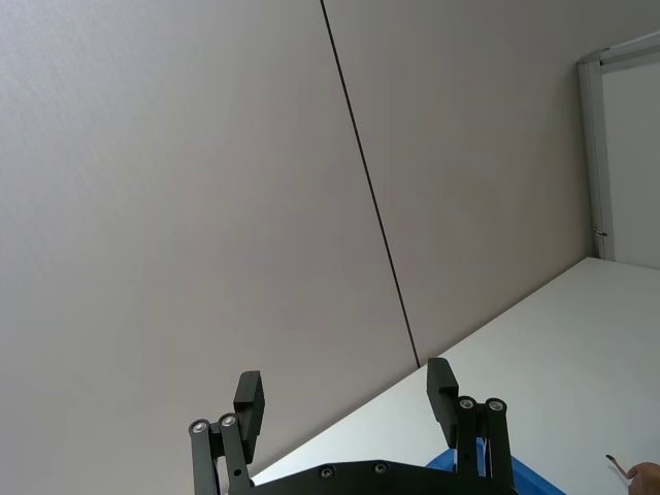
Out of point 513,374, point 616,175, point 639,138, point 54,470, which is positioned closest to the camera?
point 54,470

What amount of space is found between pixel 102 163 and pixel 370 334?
15.26 inches

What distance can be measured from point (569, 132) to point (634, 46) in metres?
0.15

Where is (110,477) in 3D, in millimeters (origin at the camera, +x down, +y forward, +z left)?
(251, 427, 234)

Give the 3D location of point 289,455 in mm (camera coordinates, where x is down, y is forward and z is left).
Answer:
(274, 519, 54)

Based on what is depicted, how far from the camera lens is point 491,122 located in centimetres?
61.4

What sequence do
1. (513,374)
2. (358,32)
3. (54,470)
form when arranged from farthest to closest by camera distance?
(513,374) > (358,32) > (54,470)

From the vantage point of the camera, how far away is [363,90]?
0.51 metres

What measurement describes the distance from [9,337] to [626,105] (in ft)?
2.76

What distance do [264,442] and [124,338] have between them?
0.22 meters

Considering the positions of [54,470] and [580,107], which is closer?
[54,470]

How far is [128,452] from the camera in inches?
17.04

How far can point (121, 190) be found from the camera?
0.40 m

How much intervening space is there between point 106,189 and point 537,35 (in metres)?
0.65

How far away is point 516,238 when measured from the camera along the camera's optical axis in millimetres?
682

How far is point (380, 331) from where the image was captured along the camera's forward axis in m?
0.58

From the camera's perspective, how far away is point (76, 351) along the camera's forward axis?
0.40m

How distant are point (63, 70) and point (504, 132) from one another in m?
0.58

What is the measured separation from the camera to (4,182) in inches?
13.92

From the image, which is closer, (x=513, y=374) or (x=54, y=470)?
(x=54, y=470)

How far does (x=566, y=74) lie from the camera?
2.199ft

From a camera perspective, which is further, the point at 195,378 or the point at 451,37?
the point at 451,37

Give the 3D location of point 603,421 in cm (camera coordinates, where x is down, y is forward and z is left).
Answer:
(19.9, 44.5, -30.2)
